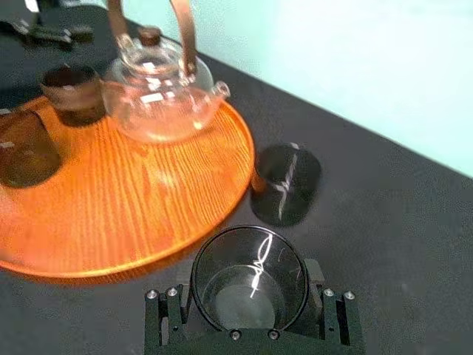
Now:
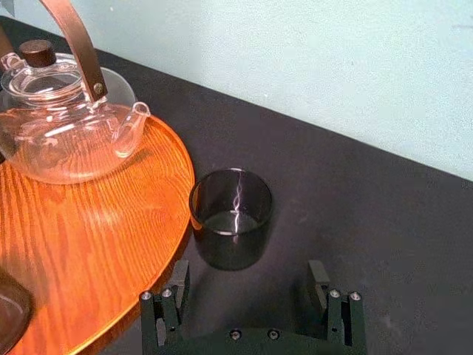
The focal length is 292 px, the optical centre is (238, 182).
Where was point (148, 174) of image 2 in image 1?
[214, 145]
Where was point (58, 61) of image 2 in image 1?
[162, 44]
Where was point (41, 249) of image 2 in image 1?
[130, 187]
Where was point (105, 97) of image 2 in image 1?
[194, 76]
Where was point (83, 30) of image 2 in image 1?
[191, 21]
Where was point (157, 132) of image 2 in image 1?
[223, 114]
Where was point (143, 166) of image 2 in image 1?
[211, 139]
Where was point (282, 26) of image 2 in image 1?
[345, 34]
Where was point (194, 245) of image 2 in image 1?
[249, 203]
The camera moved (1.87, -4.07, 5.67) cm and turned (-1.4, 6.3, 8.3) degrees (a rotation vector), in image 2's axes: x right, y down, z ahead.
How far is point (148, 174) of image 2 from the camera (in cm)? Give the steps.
Same point in image 1: (214, 145)
Lens distortion: small
With the camera's turn undone = (214, 145) rotated by (1.4, -6.3, -8.3) degrees = (175, 143)
Disparity in y = 143 − 174 = -31 px
Pixels from centre = 143 − 182 = -39 px
Depth = (focal length × move down − pixels from centre × move ahead) / disparity = (292 × (-4.07) − (-39) × 5.67) / (-31) = (-1188.44 − (-221.13)) / (-31) = -967.31 / (-31) = 31.2 cm
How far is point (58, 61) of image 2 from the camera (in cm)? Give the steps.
Same point in image 1: (162, 44)
Lens distortion: small
With the camera's turn undone = (162, 44) rotated by (1.4, -6.3, -8.3) degrees = (105, 45)
Disparity in x = 105 − 58 = 47 px
Pixels from centre = 105 − 238 = -133 px
Depth = (focal length × move right − pixels from centre × move ahead) / disparity = (292 × 1.87 − (-133) × 5.67) / 47 = (546.04 − (-754.11)) / 47 = 1300.15 / 47 = 27.7 cm
